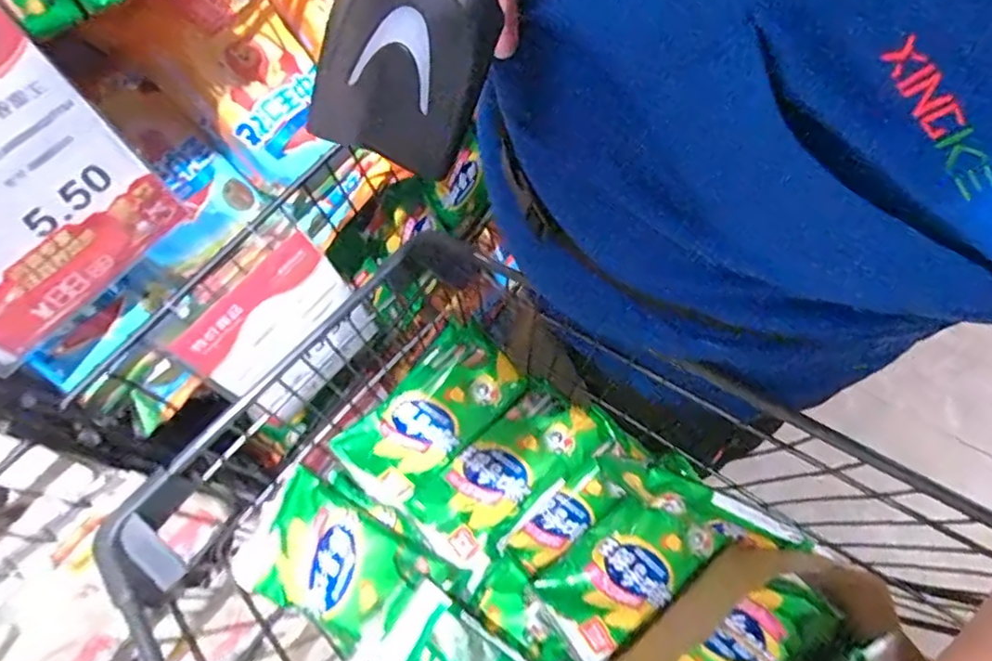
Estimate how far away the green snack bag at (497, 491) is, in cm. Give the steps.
Opposite edges: (427, 547), (578, 406)
Physical span: about 21.2 cm
Span in pixels = sqrt((578 - 427)^2 + (547 - 406)^2) = 207 px
Focal length: about 580 px
Depth = focal length * physical span / span in pixels = 580 * 21.2 / 207 = 59.4 cm
